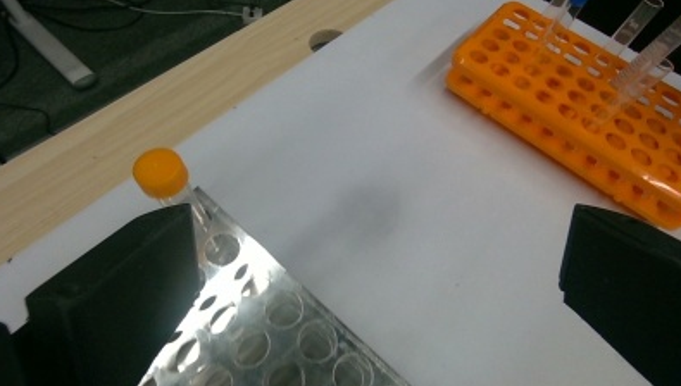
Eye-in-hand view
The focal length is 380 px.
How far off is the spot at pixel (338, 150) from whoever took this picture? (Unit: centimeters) approx. 33.0 centimeters
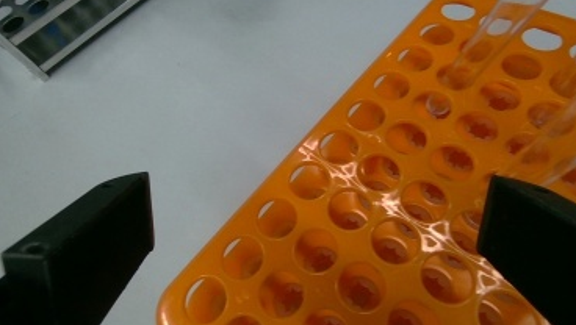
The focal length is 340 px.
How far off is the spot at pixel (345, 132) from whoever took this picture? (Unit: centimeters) approx. 16.7 centimeters
